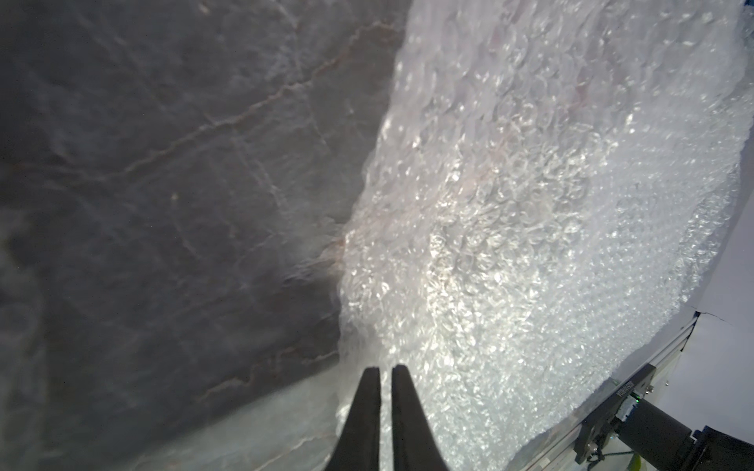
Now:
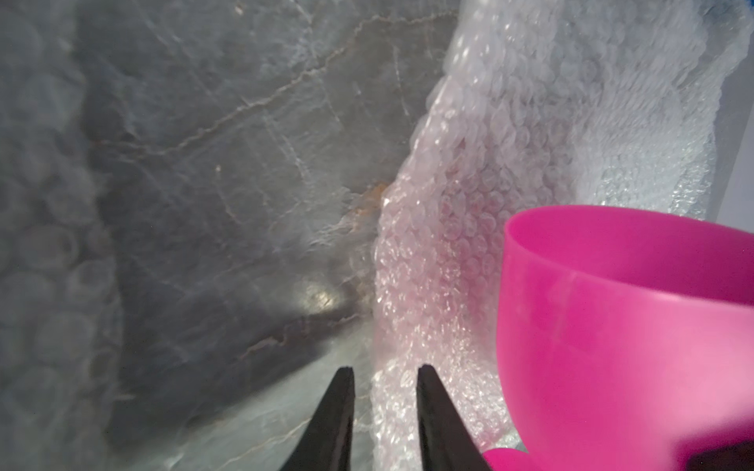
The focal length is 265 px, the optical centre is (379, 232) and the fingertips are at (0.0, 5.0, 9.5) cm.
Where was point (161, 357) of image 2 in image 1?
[103, 403]
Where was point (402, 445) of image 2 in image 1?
out of view
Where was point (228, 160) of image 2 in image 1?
[187, 187]
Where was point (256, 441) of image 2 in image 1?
out of view
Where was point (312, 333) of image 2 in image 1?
[284, 372]
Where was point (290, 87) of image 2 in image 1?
[267, 103]
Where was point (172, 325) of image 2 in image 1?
[117, 369]
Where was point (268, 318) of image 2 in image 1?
[233, 359]
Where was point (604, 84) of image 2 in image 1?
[632, 110]
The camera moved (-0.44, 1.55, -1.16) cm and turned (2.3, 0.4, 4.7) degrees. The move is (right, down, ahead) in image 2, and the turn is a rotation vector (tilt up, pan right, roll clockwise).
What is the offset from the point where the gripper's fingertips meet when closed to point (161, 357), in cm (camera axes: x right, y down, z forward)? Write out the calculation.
In image 1: (103, 403)
Lens distortion: small
Without the rotation = (103, 403) rotated by (-2.3, -0.4, -4.7) degrees = (107, 443)
Parallax in y = 443 - 357 = 86 px
Pixels from centre = 443 - 232 = 211 px
Depth = (focal length * move down - pixels from centre * move ahead) / parallax = (265 * 1.55 - 211 * (-1.16)) / 86 = (410.75 - (-244.76)) / 86 = 655.51 / 86 = 7.6 cm
Right of the camera: about -6.3 cm
Down from the camera: about 3.4 cm
Offset = (right, down, depth) - fingertips = (-6.3, 3.4, 7.6) - (0.0, 5.0, 9.5) = (-6.3, -1.6, -1.9) cm
Is that point where the fingertips would close? no
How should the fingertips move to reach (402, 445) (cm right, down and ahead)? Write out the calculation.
In image 1: out of view, so can't triangulate
Depth: about 14.3 cm
Right of the camera: about 1.2 cm
Down from the camera: about 10.8 cm
Offset = (right, down, depth) - fingertips = (1.2, 10.8, 14.3) - (0.0, 5.0, 9.5) = (1.2, 5.8, 4.8) cm
Is that point where the fingertips would close? no
